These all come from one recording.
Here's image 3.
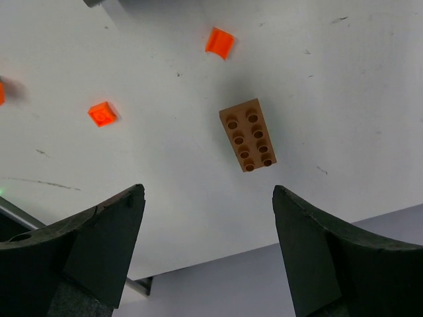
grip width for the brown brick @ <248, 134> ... 30 millimeters
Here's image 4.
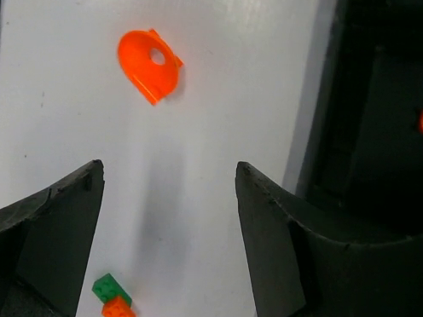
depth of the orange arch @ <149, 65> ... 230 millimeters
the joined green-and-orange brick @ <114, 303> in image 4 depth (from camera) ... 260 millimeters
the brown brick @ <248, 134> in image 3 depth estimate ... 208 millimeters
